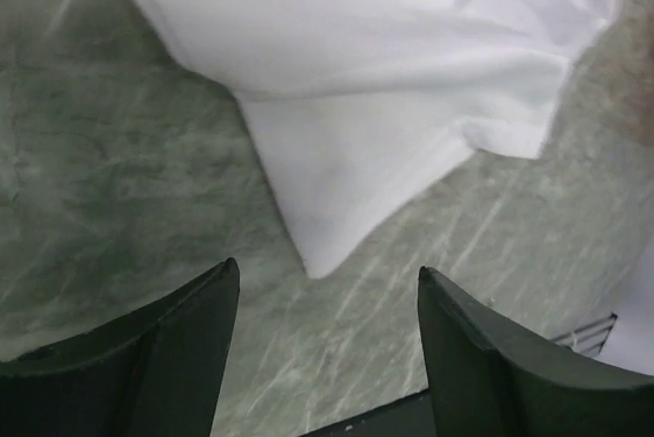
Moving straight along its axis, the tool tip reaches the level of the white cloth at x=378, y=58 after 8.9 centimetres.
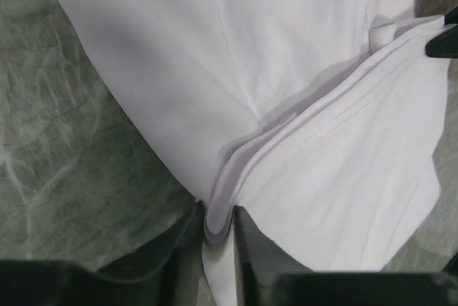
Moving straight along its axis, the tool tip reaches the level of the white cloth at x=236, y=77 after 6.6 centimetres.
